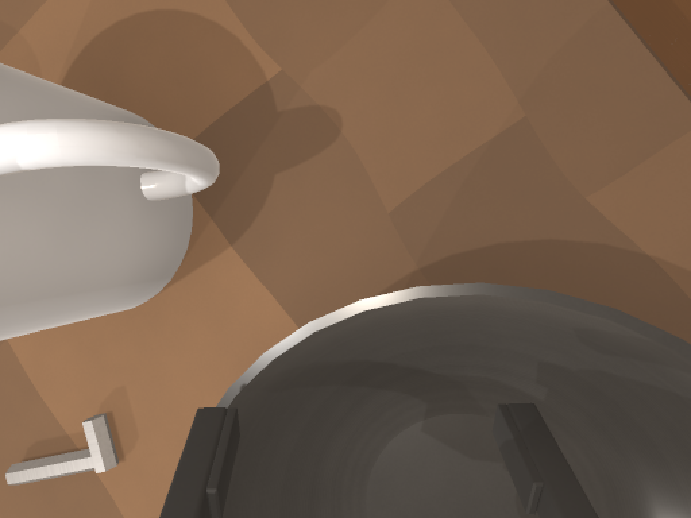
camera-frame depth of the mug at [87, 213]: 135mm
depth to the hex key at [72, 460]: 200mm
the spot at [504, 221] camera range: 165mm
